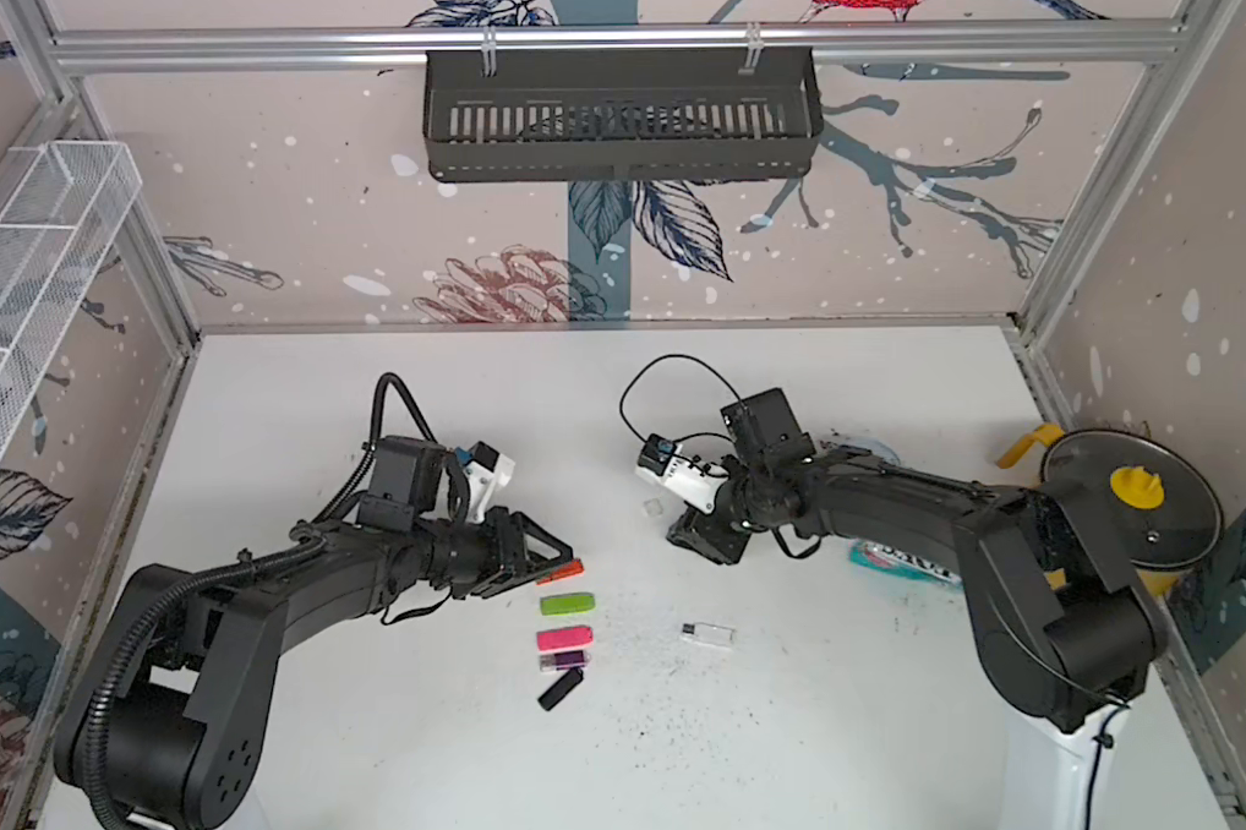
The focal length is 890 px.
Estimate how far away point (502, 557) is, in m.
0.808
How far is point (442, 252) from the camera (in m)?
1.189
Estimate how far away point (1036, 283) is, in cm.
122.1
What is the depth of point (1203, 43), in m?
0.927
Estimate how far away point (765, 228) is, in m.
1.169
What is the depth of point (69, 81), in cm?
95.7
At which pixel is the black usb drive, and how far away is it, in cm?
(557, 692), 89.9 cm
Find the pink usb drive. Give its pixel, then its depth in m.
(547, 639), 0.933 m
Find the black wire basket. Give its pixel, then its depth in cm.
(491, 114), 96.0 cm
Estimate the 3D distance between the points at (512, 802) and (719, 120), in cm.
79.5
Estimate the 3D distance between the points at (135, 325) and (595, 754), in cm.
80.8
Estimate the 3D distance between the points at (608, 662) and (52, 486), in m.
0.637
